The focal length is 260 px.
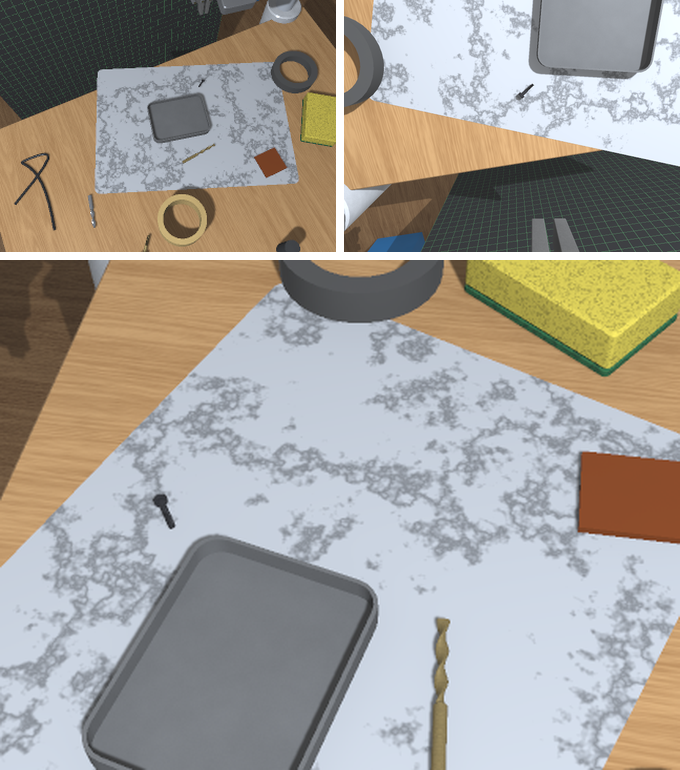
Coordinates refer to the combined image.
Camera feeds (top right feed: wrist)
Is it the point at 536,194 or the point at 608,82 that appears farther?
the point at 536,194

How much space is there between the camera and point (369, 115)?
1.073 ft

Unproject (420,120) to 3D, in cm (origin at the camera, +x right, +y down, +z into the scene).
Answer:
(-11.7, -0.6, 32.8)

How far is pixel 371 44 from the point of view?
0.289 meters

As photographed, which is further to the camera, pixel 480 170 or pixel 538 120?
pixel 480 170

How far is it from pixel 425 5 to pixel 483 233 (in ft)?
2.223

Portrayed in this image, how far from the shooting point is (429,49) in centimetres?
30.7

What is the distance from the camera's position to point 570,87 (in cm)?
31.7

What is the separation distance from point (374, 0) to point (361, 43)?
0.055 metres

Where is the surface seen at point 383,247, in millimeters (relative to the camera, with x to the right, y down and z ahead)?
(-675, 639, 1350)

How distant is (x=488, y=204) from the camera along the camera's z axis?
94.6 centimetres

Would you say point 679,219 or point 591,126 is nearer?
point 591,126

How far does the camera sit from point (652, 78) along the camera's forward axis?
1.031ft

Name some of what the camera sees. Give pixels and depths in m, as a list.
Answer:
- bolt (525, 91): 0.313 m
- tray (598, 34): 0.299 m

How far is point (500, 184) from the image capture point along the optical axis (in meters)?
1.090

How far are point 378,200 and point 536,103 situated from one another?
54.22 inches

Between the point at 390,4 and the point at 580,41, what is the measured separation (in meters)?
0.223

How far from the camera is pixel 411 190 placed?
1375 millimetres
